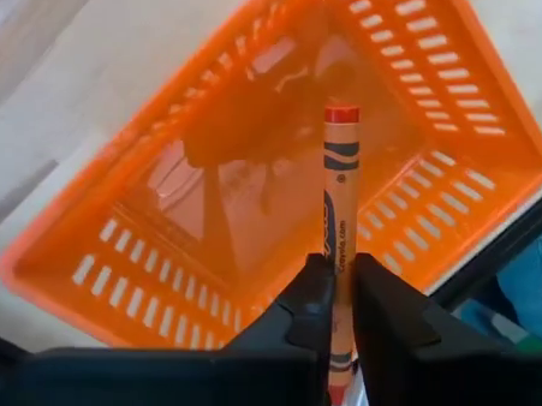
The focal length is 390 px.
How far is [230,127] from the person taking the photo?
0.169 m

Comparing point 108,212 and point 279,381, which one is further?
point 108,212

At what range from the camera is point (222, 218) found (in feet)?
0.603

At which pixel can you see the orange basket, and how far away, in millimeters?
(450, 59), 128 millimeters

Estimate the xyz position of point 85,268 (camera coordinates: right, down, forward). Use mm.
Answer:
(-65, 23, 143)

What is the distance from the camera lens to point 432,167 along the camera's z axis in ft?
0.567

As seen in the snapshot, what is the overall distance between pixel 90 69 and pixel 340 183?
0.117 meters

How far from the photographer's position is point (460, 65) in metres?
0.125

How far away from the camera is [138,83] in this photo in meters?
0.160

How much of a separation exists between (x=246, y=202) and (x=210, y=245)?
0.027 meters

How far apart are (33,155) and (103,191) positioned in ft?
0.154

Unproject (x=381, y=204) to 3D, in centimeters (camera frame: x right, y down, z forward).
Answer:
(5.3, 0.1, 18.2)

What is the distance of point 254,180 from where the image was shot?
17.9 centimetres

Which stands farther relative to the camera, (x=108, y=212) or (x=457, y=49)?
(x=108, y=212)

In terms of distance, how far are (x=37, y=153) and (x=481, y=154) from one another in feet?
0.588

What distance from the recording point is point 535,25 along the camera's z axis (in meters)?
0.173

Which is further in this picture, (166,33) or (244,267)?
(244,267)

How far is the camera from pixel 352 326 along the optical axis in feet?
0.306

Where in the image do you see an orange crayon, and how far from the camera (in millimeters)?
(338, 191), 90 millimeters
